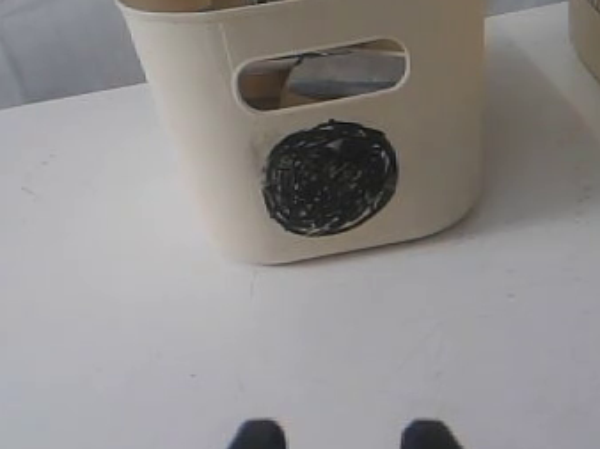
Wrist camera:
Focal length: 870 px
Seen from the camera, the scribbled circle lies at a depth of 433 mm.
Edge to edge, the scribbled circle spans 69 mm.
